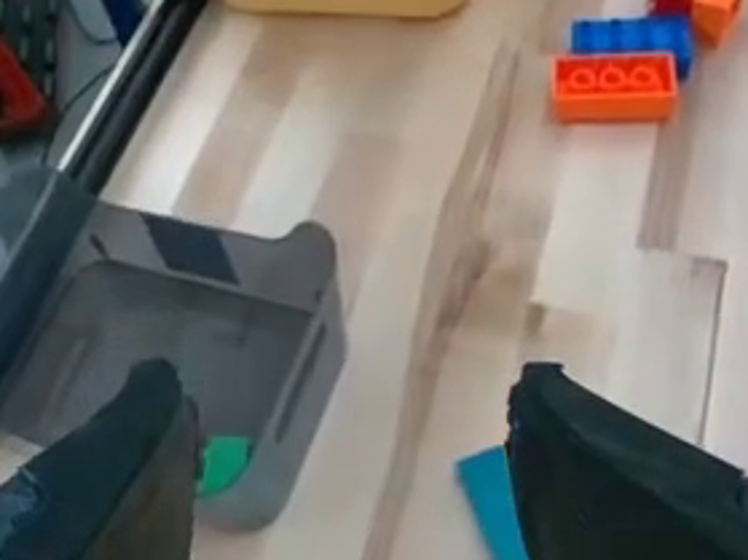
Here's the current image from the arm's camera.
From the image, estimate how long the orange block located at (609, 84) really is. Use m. I'd guess 0.067 m.
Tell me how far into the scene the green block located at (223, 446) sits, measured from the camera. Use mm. The camera is 401 mm from the green block located at (223, 446).
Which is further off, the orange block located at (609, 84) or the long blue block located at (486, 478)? The orange block, it's more distant.
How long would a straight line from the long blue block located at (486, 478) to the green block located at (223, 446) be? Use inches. About 4.7 in apart.
